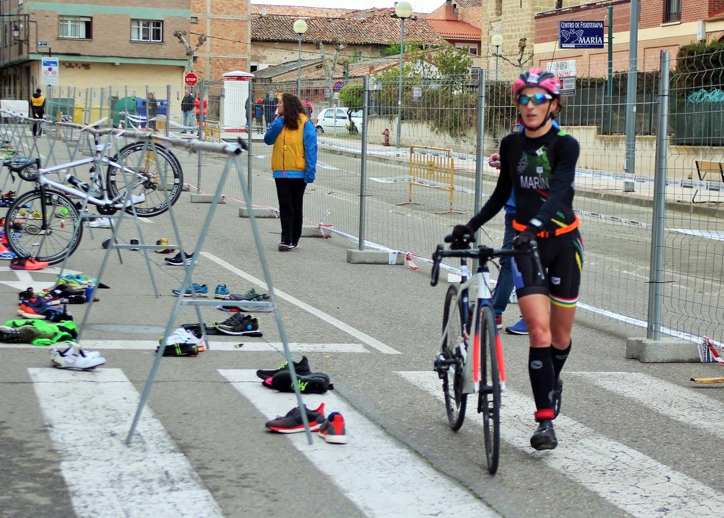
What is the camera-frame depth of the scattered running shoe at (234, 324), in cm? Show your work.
Opposite edges: (213, 323), (259, 325)
Real span parallel to the image plane ≈ 38.2 cm
Span in pixels = √((259 − 213)² + (325 − 323)²) = 46 px
Focal length ≈ 1020 px
Distance = focal length × real span ÷ span in pixels = 1020 × 38.2 ÷ 46 = 847.0 cm
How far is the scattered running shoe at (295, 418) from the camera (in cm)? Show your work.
Opposite edges: (265, 425), (325, 416)
Real span parallel to the image plane ≈ 34.7 cm
Span in pixels = √((325 − 265)² + (425 − 416)²) = 61 px
Distance = focal length × real span ÷ span in pixels = 1020 × 34.7 ÷ 61 = 580.2 cm
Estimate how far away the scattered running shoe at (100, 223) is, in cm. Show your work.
Opposite edges: (88, 223), (111, 223)
Real span parallel to the image plane ≈ 32.9 cm
Span in pixels = 111 − 88 = 23 px
Distance = focal length × real span ÷ span in pixels = 1020 × 32.9 ÷ 23 = 1459.0 cm
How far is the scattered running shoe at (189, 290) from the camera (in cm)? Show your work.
Opposite edges: (171, 290), (208, 291)
Real span parallel to the image plane ≈ 36.2 cm
Span in pixels = √((208 − 171)² + (291 − 290)²) = 37 px
Distance = focal length × real span ÷ span in pixels = 1020 × 36.2 ÷ 37 = 997.9 cm
